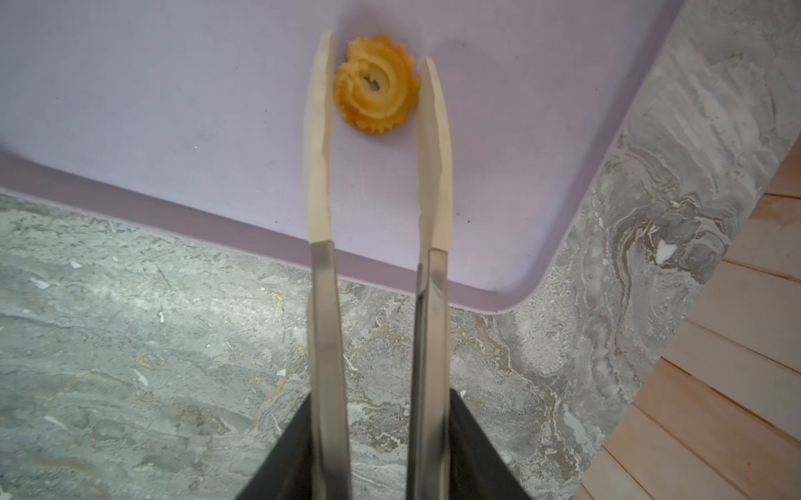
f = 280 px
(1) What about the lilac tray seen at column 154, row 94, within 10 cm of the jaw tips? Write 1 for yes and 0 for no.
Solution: 0
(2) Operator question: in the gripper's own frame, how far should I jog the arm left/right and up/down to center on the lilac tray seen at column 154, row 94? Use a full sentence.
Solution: To line the gripper up with the lilac tray seen at column 154, row 94 in its own frame, it should move 0.107 m to the left and 0.089 m up.
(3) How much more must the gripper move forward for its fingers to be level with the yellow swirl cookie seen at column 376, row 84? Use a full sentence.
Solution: In the pointing direction, the distance still to close between the jaws and the yellow swirl cookie seen at column 376, row 84 is 0.090 m.
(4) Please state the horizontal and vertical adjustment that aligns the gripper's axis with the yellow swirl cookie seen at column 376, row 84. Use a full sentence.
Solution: To line the gripper up with the yellow swirl cookie seen at column 376, row 84 in its own frame, it should move 0.009 m to the left and 0.093 m up.
